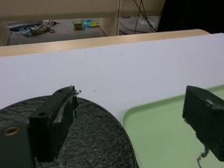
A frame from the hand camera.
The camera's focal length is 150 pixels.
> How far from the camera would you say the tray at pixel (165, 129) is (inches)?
9.2 inches
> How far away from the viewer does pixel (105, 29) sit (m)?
2.107 metres
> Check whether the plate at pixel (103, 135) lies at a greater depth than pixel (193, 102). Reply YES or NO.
YES
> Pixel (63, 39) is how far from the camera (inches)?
77.9 inches
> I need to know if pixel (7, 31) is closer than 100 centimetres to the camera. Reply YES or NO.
NO
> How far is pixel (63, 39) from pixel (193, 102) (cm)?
209.5 centimetres
